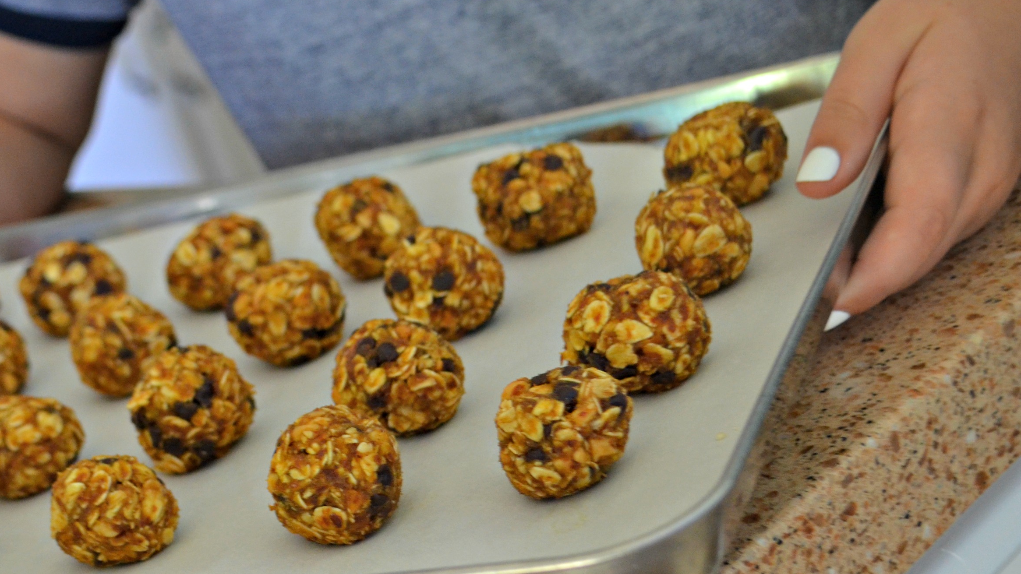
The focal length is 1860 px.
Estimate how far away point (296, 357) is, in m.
0.681
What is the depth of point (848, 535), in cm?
55.4
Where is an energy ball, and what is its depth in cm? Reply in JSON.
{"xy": [334, 476], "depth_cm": 56.7}
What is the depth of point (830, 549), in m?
0.551
